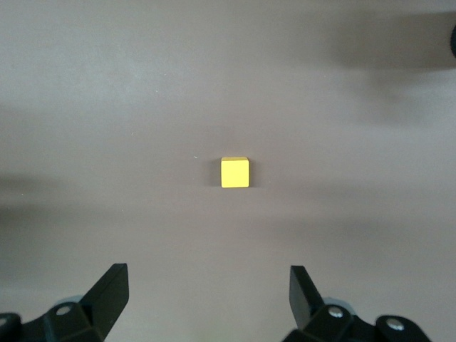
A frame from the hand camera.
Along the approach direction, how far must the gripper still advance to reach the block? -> 339 mm
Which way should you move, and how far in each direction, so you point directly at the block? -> 24 mm right and 20 mm up
